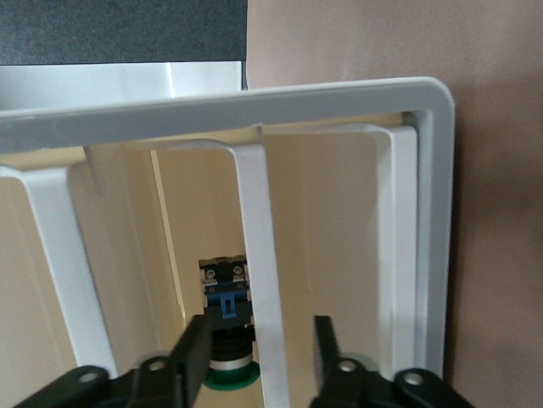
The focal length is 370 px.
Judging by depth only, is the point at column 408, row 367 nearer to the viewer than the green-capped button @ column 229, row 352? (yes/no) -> Yes.
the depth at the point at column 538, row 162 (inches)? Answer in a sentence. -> The estimated depth of the point at column 538, row 162 from the camera is 4.9 inches.
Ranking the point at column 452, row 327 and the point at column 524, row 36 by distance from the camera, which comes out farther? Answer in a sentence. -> From the camera's viewpoint, the farther of the point at column 452, row 327 and the point at column 524, row 36 is the point at column 452, row 327.
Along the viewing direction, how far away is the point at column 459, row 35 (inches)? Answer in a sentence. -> The range from the camera to the point at column 459, row 35 is 6.0 inches.
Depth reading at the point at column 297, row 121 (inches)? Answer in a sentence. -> In camera coordinates, the point at column 297, row 121 has a depth of 5.2 inches.
